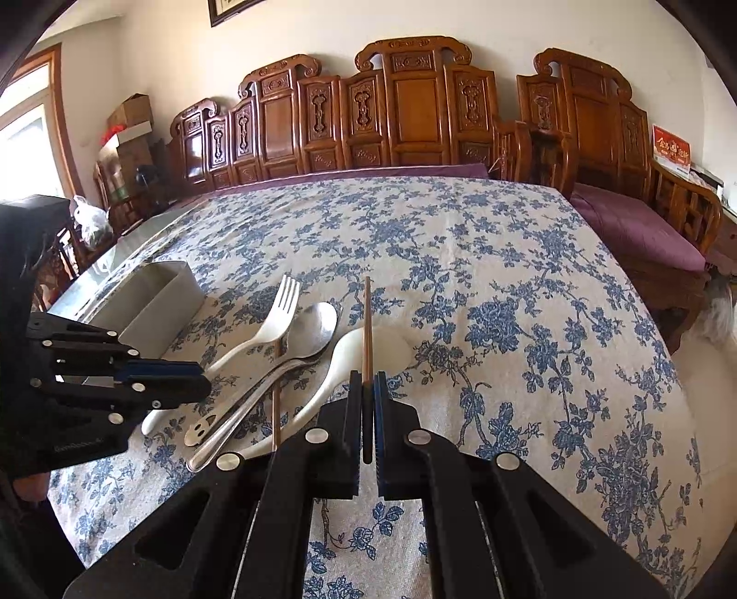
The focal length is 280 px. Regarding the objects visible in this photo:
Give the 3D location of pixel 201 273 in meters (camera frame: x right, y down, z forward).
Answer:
(-0.247, -0.055, 0.370)

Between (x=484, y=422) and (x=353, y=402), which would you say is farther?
(x=484, y=422)

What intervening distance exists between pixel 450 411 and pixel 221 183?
5.915 feet

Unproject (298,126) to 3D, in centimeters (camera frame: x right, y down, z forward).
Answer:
(-34.0, -92.1, 117.1)

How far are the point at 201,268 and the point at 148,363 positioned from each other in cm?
30.1

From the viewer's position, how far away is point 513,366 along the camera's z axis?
19.0cm

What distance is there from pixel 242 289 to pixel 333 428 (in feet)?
0.915

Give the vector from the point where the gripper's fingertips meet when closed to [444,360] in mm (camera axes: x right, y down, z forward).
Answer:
(56, 0, 75)

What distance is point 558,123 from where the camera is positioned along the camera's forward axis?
2.626 feet

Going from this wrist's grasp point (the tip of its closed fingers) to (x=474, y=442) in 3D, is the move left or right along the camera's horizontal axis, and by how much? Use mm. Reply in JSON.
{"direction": "right", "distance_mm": 65}

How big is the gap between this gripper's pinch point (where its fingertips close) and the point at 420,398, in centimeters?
6.9

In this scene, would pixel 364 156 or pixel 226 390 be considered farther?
pixel 364 156

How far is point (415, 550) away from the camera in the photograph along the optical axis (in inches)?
4.28

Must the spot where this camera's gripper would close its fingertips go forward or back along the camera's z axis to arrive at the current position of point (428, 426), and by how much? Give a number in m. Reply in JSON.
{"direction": "forward", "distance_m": 0.037}

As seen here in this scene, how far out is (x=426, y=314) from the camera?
245mm

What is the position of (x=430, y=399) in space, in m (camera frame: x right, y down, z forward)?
(0.043, 0.060, 0.182)

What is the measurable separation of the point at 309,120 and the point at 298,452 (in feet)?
4.828

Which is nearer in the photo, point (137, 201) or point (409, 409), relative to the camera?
point (409, 409)

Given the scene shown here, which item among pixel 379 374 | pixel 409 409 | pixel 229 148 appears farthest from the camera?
pixel 229 148

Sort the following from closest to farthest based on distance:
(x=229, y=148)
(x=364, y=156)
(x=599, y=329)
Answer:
(x=599, y=329)
(x=364, y=156)
(x=229, y=148)

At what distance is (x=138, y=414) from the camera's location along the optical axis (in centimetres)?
9.7

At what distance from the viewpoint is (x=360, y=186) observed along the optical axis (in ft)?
1.850

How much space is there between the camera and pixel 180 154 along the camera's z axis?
4.718 feet

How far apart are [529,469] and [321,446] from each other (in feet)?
0.197

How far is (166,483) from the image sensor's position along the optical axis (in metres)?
0.141

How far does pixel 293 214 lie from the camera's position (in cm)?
48.4

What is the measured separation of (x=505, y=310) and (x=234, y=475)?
24.1 centimetres
